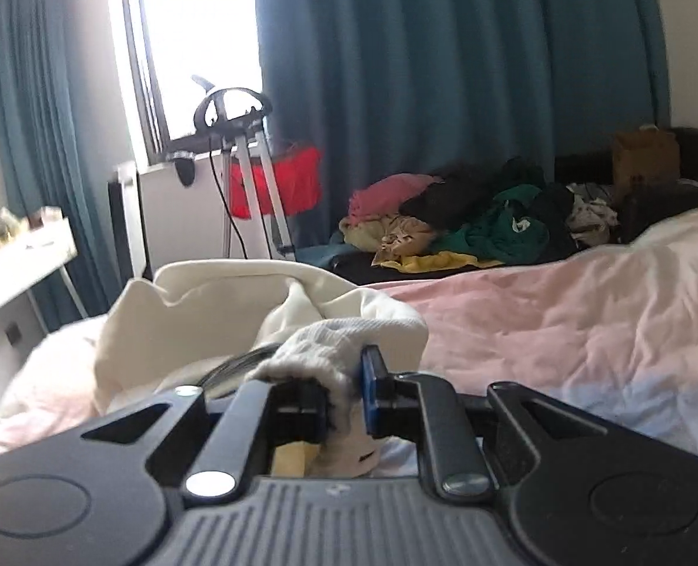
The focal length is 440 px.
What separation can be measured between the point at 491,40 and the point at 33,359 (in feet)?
5.76

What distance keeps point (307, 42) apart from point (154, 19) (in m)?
0.79

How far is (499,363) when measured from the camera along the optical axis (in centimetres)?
52.8

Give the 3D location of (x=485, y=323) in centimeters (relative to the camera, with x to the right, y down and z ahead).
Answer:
(19.2, 5.8, 59.6)

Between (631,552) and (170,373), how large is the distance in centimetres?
53.1

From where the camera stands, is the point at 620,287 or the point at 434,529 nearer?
the point at 434,529

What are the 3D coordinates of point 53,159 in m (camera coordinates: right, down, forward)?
(-1.350, -0.545, 1.618)

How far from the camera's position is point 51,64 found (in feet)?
4.73

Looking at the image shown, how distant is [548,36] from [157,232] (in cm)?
187.9

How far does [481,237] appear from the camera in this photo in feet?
4.09

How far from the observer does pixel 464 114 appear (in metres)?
1.55

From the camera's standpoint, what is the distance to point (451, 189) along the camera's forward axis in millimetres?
1373

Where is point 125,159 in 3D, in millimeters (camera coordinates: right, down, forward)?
(-1003, -543, 1731)

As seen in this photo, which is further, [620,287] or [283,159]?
[283,159]

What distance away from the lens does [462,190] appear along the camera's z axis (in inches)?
53.22

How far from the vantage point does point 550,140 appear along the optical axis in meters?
1.55

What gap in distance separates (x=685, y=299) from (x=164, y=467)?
706 mm

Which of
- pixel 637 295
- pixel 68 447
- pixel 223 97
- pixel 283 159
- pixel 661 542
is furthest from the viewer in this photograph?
pixel 283 159

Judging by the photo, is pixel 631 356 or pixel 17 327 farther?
pixel 17 327

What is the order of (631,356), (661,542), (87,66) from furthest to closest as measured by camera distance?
1. (87,66)
2. (631,356)
3. (661,542)

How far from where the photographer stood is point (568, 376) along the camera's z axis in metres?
0.48

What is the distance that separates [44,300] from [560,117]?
2.49 meters

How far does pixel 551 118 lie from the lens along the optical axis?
152.6 centimetres
